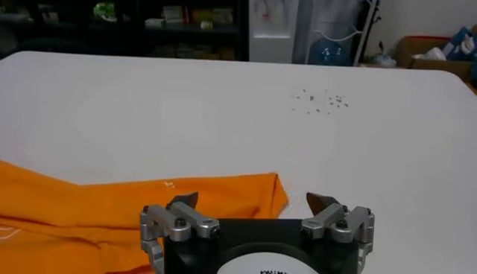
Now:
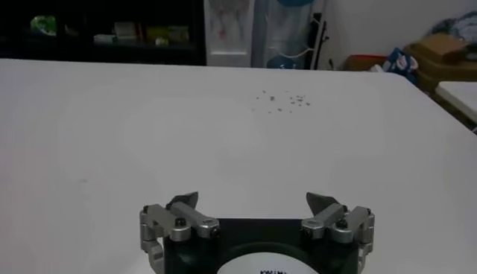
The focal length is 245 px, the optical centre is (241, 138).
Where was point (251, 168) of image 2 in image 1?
[286, 167]
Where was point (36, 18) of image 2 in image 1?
[97, 5]
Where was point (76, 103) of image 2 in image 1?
[140, 98]
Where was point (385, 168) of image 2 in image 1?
[414, 176]
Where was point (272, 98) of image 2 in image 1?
[310, 98]
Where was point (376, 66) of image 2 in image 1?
[435, 49]
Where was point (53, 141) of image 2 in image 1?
[125, 132]
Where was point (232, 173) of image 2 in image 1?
[270, 170]
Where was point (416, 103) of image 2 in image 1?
[463, 108]
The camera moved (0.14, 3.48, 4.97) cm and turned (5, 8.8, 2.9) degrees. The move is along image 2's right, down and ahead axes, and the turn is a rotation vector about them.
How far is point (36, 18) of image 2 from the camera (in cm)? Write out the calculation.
In image 1: (97, 5)
Lens distortion: small
Without the rotation = (97, 5) rotated by (-5, -8.8, -2.9) degrees = (42, 27)
Shift in y = 27 - 18 = 9 px, too small to triangulate
Depth ≈ 158.3 cm
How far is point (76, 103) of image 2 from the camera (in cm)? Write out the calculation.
In image 1: (140, 98)
Lens distortion: small
Without the rotation = (140, 98) rotated by (-5, -8.8, -2.9) degrees = (92, 124)
Shift in y = 124 - 103 = 21 px
Pixels from centre = 124 - 138 = -14 px
Depth = (focal length * move down - pixels from centre * move ahead) / shift = (245 * 3.48 - (-14) * 4.97) / 21 = (852.6 - (-69.58)) / 21 = 922.18 / 21 = 43.9 cm
